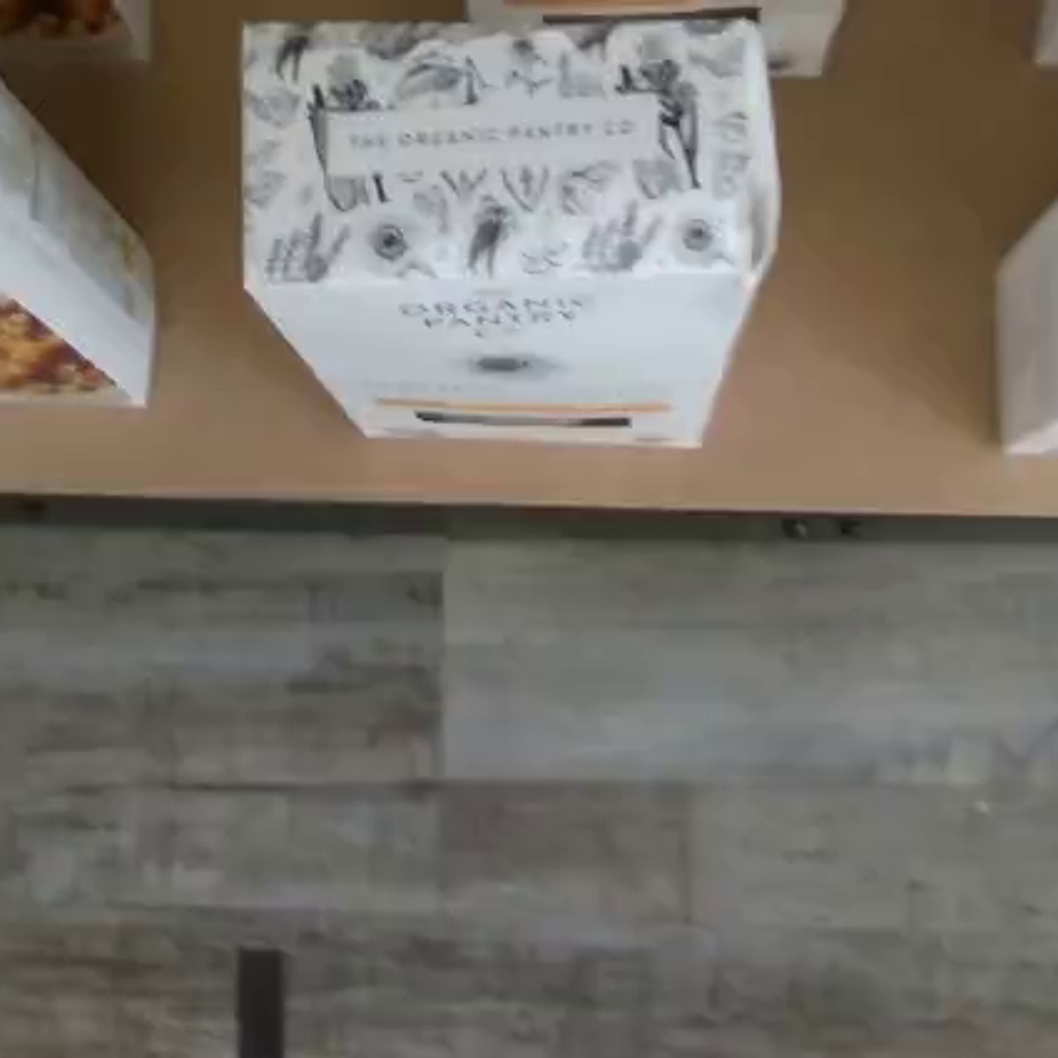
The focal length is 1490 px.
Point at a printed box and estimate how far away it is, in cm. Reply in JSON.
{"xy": [514, 230], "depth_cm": 34.5}
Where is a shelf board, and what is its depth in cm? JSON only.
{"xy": [934, 143], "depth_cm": 52.3}
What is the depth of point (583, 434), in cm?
50.5
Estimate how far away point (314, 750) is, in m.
0.600
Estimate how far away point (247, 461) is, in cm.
53.6
